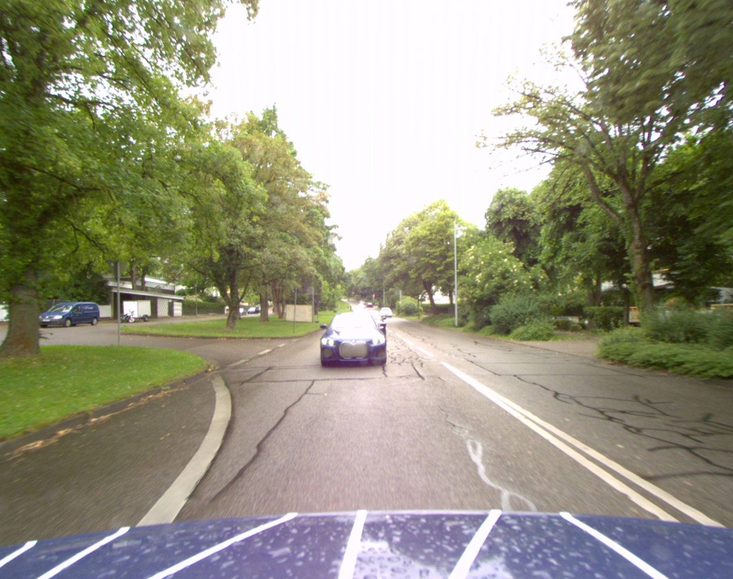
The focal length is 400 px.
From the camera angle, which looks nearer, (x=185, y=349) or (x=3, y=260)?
(x=3, y=260)

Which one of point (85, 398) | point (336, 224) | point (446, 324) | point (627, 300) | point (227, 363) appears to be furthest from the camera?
point (336, 224)

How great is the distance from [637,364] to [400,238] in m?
32.9

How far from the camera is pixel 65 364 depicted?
961 centimetres

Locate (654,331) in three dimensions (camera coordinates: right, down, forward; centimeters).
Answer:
(794, 118, 1094)

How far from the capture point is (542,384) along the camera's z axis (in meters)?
8.36

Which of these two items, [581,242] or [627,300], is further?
[581,242]

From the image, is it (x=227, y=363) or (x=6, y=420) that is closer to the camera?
(x=6, y=420)

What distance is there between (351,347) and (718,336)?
8643mm

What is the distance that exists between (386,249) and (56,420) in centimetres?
4075

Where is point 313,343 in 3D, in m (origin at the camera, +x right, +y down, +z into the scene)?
(-2.63, 2.70, 19.59)

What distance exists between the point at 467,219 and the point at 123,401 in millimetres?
34494

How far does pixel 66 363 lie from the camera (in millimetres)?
9855

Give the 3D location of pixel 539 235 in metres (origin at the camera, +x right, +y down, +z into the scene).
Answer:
(12.57, -3.86, 29.19)

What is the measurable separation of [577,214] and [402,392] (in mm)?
20159

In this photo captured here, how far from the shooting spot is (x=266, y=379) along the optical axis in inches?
380

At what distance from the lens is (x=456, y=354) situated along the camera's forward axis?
13540 millimetres

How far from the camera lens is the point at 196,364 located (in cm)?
1155

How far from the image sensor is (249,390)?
8322 millimetres

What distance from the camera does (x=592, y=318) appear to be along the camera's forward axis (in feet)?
70.6

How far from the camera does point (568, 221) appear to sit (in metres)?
23.2

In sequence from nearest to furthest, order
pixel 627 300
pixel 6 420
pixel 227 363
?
pixel 6 420 < pixel 227 363 < pixel 627 300

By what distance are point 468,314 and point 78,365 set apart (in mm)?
25706
